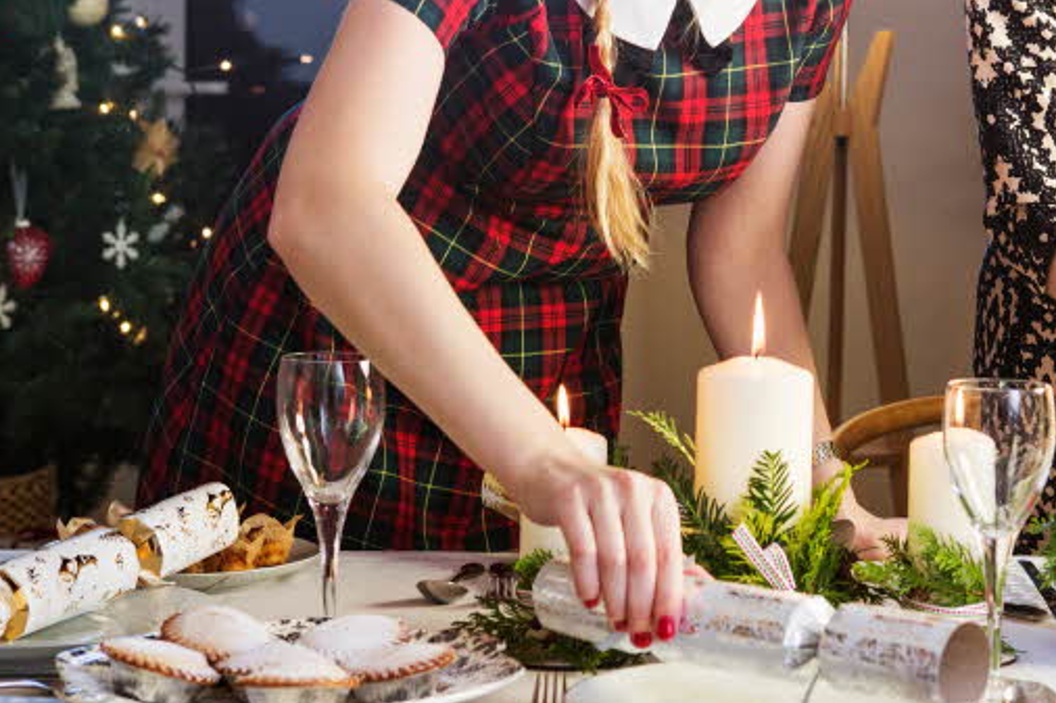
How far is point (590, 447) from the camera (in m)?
1.22
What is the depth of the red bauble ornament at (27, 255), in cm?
310.0
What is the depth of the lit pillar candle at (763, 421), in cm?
116.1
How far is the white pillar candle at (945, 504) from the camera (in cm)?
117.4
